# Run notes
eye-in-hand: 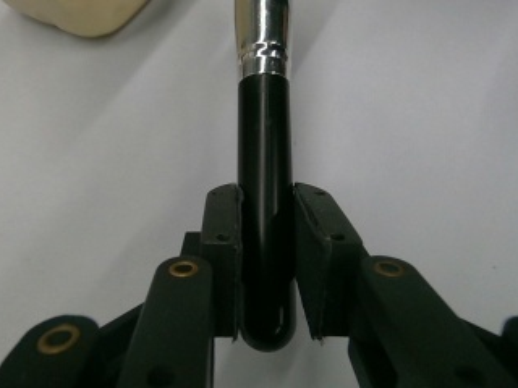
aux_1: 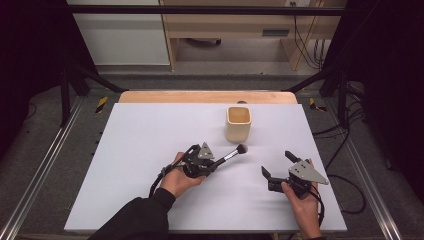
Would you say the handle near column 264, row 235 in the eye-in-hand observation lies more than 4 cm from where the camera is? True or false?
True.
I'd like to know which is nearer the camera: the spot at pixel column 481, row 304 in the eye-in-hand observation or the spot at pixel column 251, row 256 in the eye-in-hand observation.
spot at pixel column 251, row 256 in the eye-in-hand observation
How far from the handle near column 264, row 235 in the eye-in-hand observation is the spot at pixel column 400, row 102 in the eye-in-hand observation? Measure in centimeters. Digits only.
10.8
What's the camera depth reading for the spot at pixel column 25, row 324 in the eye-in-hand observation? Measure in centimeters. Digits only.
12.4
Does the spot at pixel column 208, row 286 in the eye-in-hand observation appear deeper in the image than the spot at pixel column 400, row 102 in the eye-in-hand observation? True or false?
False.
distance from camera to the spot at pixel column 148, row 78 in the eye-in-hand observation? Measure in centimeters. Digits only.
16.8
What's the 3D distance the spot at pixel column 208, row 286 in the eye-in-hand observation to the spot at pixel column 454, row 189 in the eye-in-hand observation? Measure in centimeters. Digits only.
12.0
